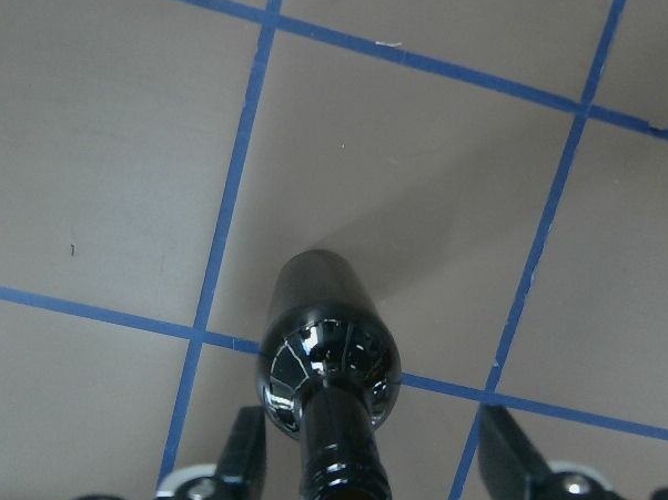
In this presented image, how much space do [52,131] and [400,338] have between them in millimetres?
313

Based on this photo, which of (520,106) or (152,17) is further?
(520,106)

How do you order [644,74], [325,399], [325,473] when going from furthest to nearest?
[644,74] → [325,399] → [325,473]

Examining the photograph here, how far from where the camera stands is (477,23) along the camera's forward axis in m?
0.39

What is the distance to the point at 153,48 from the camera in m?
0.38

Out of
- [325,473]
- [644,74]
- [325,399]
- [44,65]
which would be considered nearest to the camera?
[325,473]

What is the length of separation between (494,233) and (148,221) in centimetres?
27.4

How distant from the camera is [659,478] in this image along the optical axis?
464 mm

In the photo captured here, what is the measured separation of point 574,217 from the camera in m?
0.42

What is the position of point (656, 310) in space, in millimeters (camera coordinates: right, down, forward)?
(275, 52, 439)

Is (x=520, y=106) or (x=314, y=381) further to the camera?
(x=520, y=106)

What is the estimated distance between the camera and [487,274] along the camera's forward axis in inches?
16.61

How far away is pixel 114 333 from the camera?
406 millimetres

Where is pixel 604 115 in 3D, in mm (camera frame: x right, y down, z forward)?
(216, -107, 408)

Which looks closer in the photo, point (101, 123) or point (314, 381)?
point (314, 381)

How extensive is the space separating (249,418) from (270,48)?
12.17 inches

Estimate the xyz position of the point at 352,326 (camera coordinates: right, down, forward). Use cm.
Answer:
(0.9, 3.8, 25.5)

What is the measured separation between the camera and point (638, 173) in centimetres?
41.8

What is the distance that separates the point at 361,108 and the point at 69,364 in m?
0.31

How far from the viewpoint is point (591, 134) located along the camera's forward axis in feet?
1.35

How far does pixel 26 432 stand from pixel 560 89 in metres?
0.51

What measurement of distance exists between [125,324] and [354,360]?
0.770 ft

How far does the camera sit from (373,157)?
0.40 meters
